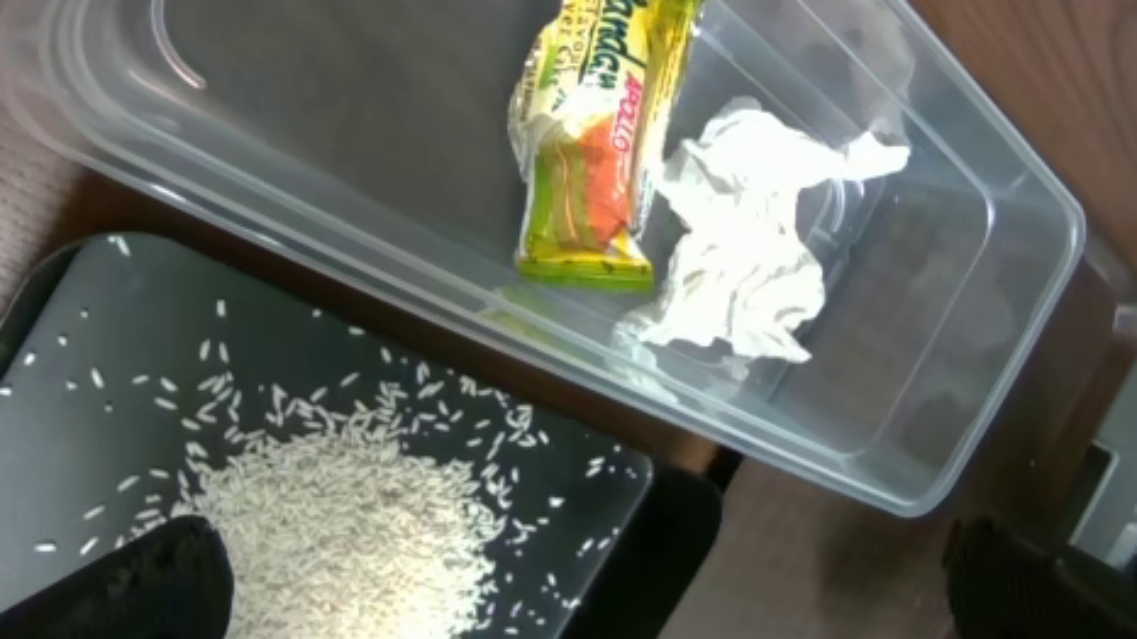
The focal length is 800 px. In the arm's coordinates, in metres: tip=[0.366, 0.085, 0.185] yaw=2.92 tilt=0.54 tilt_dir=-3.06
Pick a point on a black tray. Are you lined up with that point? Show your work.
Black tray: pixel (113, 310)
Where the gripper would land: (290, 228)
Error right in the picture ≈ -0.053 m
Error up in the picture ≈ -0.021 m
Picture right, in the arm's axes = (cos(yaw), sin(yaw)) = (cos(2.92), sin(2.92)) = (-0.976, 0.220)
Picture up, in the arm's axes = (-sin(yaw), cos(yaw)) = (-0.220, -0.976)
Move = error right × picture right + error up × picture up = -0.053 × (-0.976, 0.220) + (-0.021) × (-0.220, -0.976) = (0.056, 0.009) m
Goal = tip + move = (0.366, 0.085) + (0.056, 0.009) = (0.422, 0.094) m
Distance to move = √(0.056² + 0.009²) = 0.057 m
Lined up (within 0.02 m)? 0.057 ≥ 0.02, so no
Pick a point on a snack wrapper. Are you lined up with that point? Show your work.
Snack wrapper: pixel (611, 52)
Where the gripper would land: (290, 228)
Error right in the picture ≈ 0.093 m
Error up in the picture ≈ 0.054 m
Picture right, in the arm's axes = (cos(yaw), sin(yaw)) = (cos(2.92), sin(2.92)) = (-0.976, 0.220)
Picture up, in the arm's axes = (-sin(yaw), cos(yaw)) = (-0.220, -0.976)
Move = error right × picture right + error up × picture up = 0.093 × (-0.976, 0.220) + 0.054 × (-0.220, -0.976) = (-0.103, -0.032) m
Goal = tip + move = (0.366, 0.085) + (-0.103, -0.032) = (0.263, 0.053) m
Distance to move = √((-0.103)² + (-0.032)²) = 0.108 m
Lined up (within 0.02 m)? 0.108 ≥ 0.02, so no
